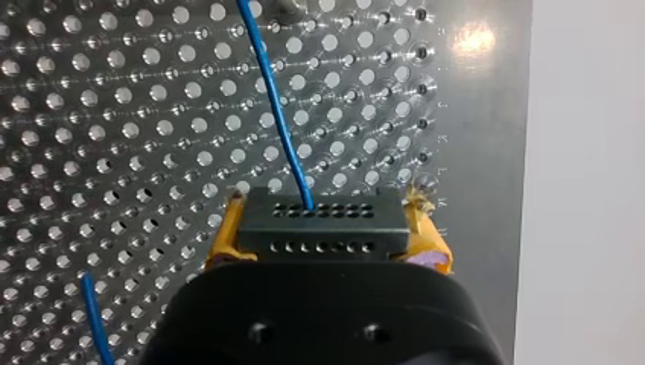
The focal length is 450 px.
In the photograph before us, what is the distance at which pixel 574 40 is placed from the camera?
263 mm

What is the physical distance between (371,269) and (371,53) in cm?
19.5

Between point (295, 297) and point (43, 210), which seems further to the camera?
point (43, 210)

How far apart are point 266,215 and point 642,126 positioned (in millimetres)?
268

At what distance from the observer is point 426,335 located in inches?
2.91

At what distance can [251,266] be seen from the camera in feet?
0.283

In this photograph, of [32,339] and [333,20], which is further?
[32,339]

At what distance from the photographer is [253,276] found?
0.277 feet

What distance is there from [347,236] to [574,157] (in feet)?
0.741

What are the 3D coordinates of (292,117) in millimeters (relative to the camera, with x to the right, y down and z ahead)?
(-17, -41, 268)

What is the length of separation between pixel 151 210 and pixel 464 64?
20.7 cm

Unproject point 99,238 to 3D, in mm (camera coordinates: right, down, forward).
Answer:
(-140, 32, 289)

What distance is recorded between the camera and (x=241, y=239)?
0.397 ft

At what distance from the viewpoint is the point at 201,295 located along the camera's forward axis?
0.080 metres

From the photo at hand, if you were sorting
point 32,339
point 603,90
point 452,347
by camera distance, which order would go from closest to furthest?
point 452,347
point 603,90
point 32,339

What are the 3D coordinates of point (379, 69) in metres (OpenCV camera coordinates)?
(0.033, -0.068, 0.260)

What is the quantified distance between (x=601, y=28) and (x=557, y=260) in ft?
0.485

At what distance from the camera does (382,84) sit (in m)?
0.262

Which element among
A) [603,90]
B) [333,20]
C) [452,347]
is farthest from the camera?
[603,90]

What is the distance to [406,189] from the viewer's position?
0.281 m

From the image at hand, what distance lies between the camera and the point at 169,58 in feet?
0.844

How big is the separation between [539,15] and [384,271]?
0.764ft

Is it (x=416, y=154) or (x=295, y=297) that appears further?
(x=416, y=154)
